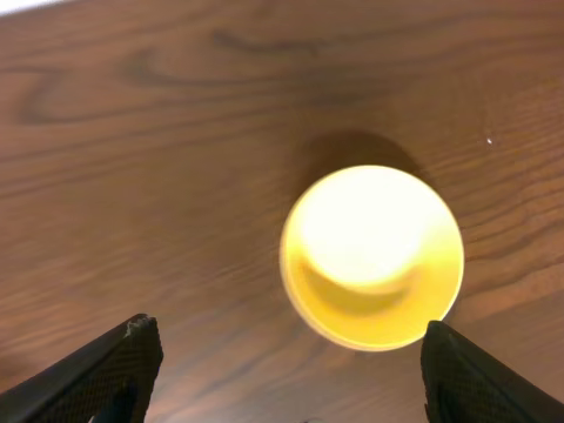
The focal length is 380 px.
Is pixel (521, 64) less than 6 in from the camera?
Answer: No
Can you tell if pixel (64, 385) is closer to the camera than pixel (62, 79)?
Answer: Yes
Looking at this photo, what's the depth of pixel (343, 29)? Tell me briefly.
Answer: Estimated at 12.8 in.
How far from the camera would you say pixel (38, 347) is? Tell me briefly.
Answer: It's 10.8 in away.
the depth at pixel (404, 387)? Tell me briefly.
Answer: The camera is 10.9 in from pixel (404, 387).
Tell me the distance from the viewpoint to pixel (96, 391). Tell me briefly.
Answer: It's roughly 2.7 in from the lens.
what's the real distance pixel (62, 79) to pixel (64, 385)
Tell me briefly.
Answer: Close to 12.4 in.
